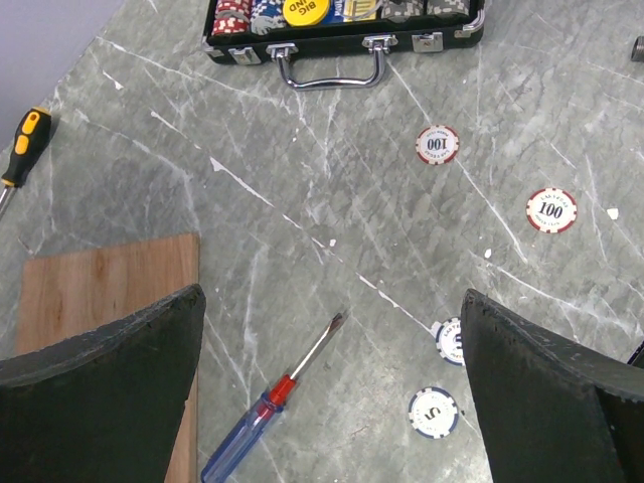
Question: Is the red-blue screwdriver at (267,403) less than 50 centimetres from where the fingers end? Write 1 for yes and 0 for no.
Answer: 1

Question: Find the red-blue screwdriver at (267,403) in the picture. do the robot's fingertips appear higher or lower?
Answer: higher

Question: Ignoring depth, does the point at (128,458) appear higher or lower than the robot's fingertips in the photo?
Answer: lower

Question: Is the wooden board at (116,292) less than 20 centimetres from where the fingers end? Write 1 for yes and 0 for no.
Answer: 0

